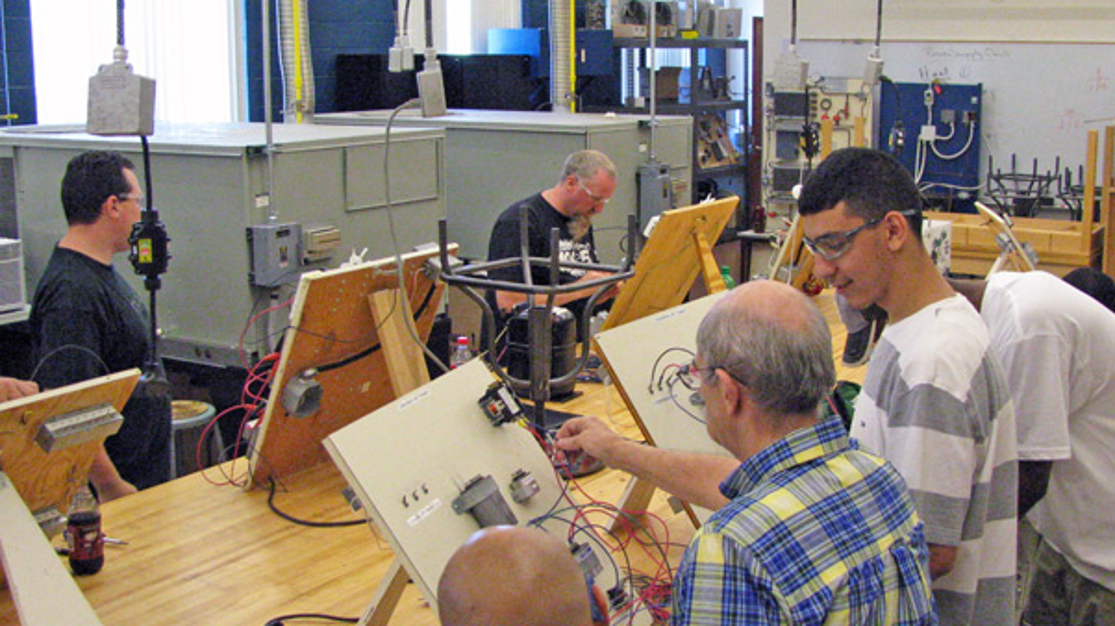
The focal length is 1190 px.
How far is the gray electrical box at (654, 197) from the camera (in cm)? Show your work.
Opposite edges: (644, 164), (644, 234)
True size ~ 34.7 cm
Apparent size = 234 - 164 = 70 px
Distance from the camera = focal length * true size / apparent size = 1190 * 34.7 / 70 = 589.9 cm
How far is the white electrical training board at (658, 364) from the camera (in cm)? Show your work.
Opposite edges: (703, 296), (702, 453)
True size ~ 34.9 cm
Apparent size = sqrt((703 - 702)**2 + (453 - 296)**2) = 157 px
Distance from the camera = focal length * true size / apparent size = 1190 * 34.9 / 157 = 264.5 cm
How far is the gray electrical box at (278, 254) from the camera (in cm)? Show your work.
Opposite edges: (275, 220), (275, 288)
True size ~ 24.8 cm
Apparent size = 288 - 220 = 68 px
Distance from the camera = focal length * true size / apparent size = 1190 * 24.8 / 68 = 434.0 cm
